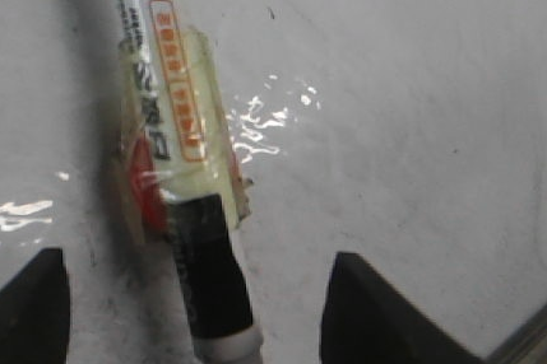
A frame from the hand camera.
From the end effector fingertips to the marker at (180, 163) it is 2.6 centimeters.
